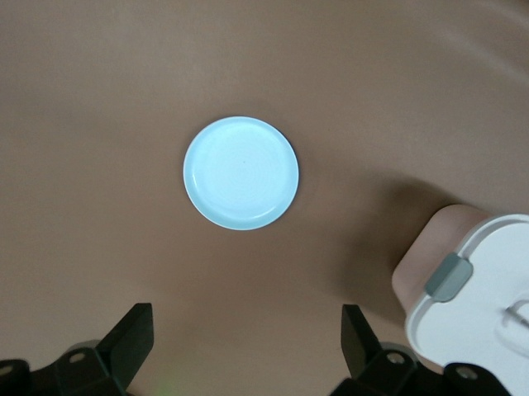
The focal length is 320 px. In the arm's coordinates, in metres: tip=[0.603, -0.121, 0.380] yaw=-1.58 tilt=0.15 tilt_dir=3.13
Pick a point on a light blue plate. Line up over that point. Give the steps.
Light blue plate: pixel (241, 172)
Going straight down, the gripper lands at: (260, 184)
Gap right in the picture ≈ -0.031 m
Gap up in the picture ≈ 0.020 m
Picture right, in the arm's axes = (cos(yaw), sin(yaw)) = (cos(-1.58), sin(-1.58)) = (-0.009, -1.000)
Picture up, in the arm's axes = (-sin(yaw), cos(yaw)) = (1.000, -0.009)
Move = gap right * picture right + gap up * picture up = -0.031 * (-0.009, -1.000) + 0.020 * (1.000, -0.009) = (0.020, 0.031) m
Target = tip + move = (0.603, -0.121) + (0.020, 0.031) = (0.623, -0.090) m
Length of the move = sqrt(0.020^2 + 0.031^2) = 0.037 m
Lined up to begin with (within 0.02 m)? 0.037 >= 0.02, so no
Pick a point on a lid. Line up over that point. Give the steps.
Lid: pixel (471, 319)
Going straight down, the gripper lands at: (260, 184)
Gap right in the picture ≈ 0.286 m
Gap up in the picture ≈ -0.166 m
Picture right, in the arm's axes = (cos(yaw), sin(yaw)) = (cos(-1.58), sin(-1.58)) = (-0.009, -1.000)
Picture up, in the arm's axes = (-sin(yaw), cos(yaw)) = (1.000, -0.009)
Move = gap right * picture right + gap up * picture up = 0.286 * (-0.009, -1.000) + (-0.166) * (1.000, -0.009) = (-0.169, -0.285) m
Target = tip + move = (0.603, -0.121) + (-0.169, -0.285) = (0.434, -0.406) m
Length of the move = sqrt((-0.169)^2 + (-0.285)^2) = 0.331 m
Lined up to begin with (within 0.02 m)? 0.331 >= 0.02, so no
